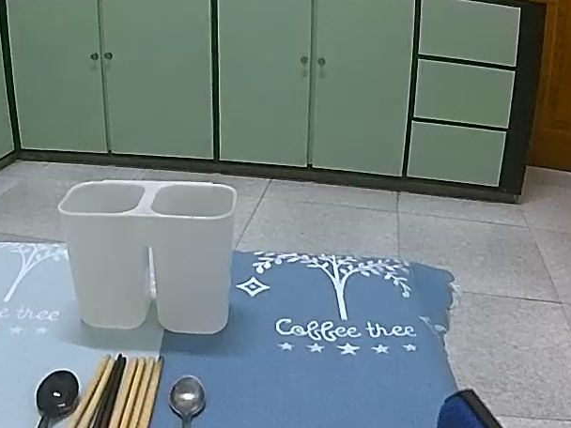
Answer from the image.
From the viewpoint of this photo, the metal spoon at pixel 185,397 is 44 centimetres away.
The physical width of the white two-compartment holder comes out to 14 centimetres.
